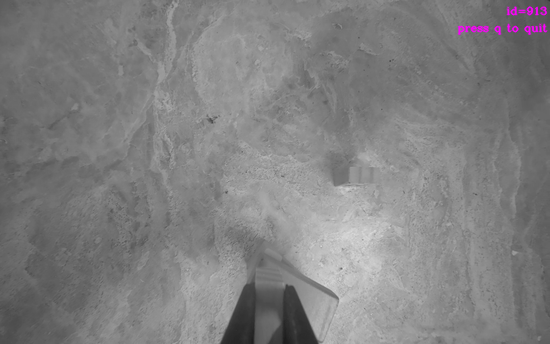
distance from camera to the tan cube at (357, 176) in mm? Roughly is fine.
About 174 millimeters.

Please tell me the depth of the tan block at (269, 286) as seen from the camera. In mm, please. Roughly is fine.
About 91 millimeters.

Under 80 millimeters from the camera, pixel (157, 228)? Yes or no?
No.

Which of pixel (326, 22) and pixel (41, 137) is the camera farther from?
Pixel (326, 22).

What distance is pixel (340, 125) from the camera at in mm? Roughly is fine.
About 210 millimeters.

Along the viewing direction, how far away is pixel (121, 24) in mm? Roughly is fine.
About 201 millimeters.

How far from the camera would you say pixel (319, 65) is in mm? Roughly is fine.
About 215 millimeters.

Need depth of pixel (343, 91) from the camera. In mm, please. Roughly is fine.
About 214 millimeters.

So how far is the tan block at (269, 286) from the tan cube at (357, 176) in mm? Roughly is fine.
About 126 millimeters.

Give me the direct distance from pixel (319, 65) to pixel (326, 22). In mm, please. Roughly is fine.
About 50 millimeters.

